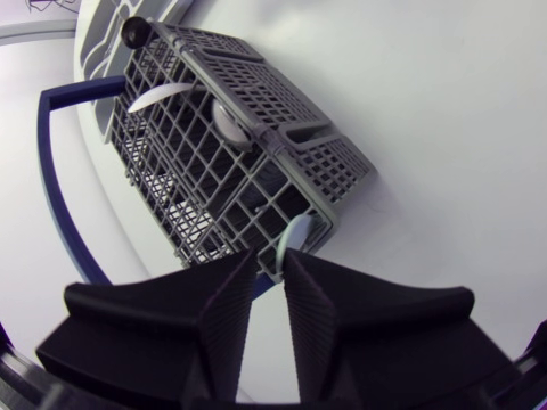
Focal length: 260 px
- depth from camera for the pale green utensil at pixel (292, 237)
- About 4.9 in.
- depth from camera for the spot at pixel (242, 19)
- About 9.3 in.
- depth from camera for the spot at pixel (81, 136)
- About 25.9 in.
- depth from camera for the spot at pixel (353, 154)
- About 8.0 in.
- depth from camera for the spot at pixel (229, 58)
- About 7.2 in.
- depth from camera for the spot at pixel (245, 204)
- About 6.1 in.
